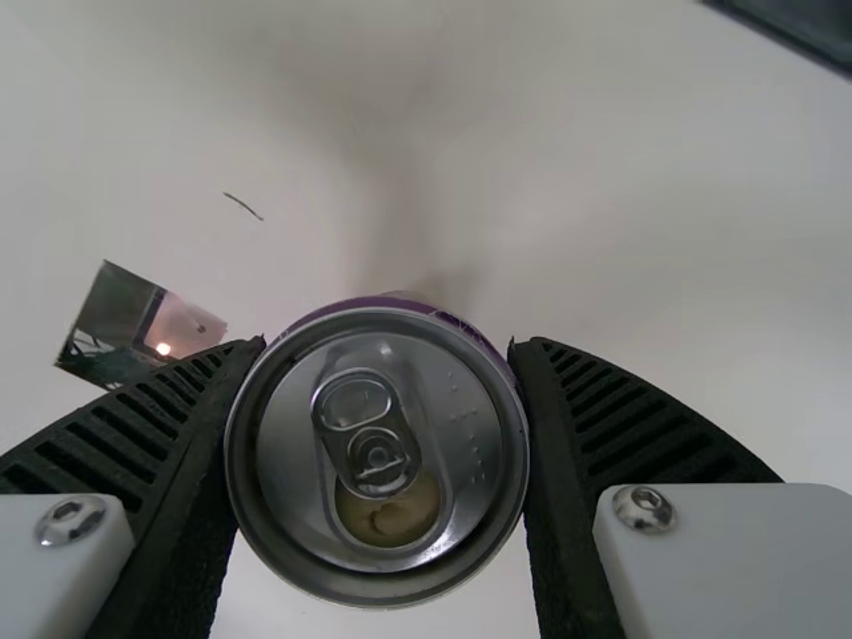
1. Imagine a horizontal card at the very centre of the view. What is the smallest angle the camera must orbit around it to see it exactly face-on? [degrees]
~3°
